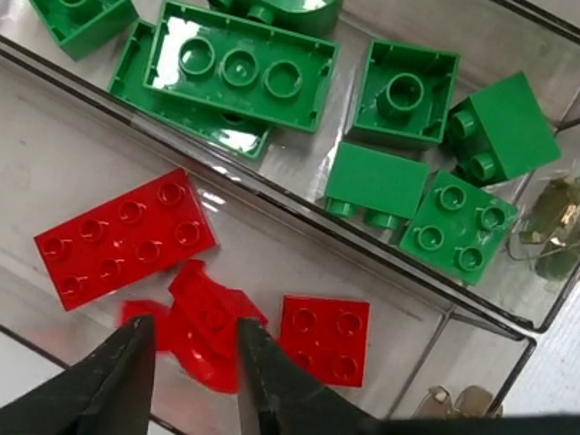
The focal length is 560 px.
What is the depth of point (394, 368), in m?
0.22
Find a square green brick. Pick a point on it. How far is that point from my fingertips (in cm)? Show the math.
Where the fingertips would meet: at (190, 328), depth ≈ 14.9 cm
Square green brick: at (381, 181), depth ≈ 18.7 cm
Forward = object depth - fingertip depth = 18.7 - 14.9 = 3.8 cm
Right of the fingertips ≈ 6.2 cm
Down from the fingertips ≈ -4.5 cm
Total distance = √(forward² + right² + down²) = √(3.8² + 6.2² + (-4.5)²) = 8.6 cm
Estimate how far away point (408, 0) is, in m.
0.21
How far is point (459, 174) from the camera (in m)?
0.21
